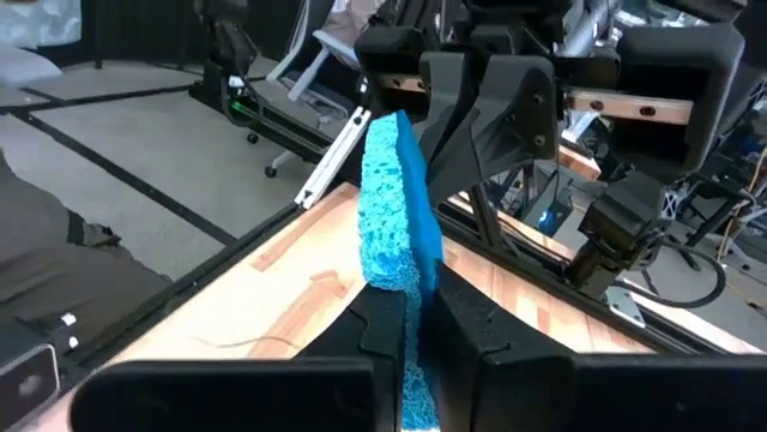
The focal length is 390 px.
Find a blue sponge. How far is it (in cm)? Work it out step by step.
Location: (400, 250)
Edge pixels: (363, 272), (436, 269)
Size in pixels = sqrt((436 - 363)**2 + (272 - 269)**2) = 73 px
True size ~ 1.7 cm
Distance from the camera = focal length * true size / size in pixels = 390 * 1.7 / 73 = 9.1 cm
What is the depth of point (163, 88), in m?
2.524
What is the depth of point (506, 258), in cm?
52.8
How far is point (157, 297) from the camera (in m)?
0.293
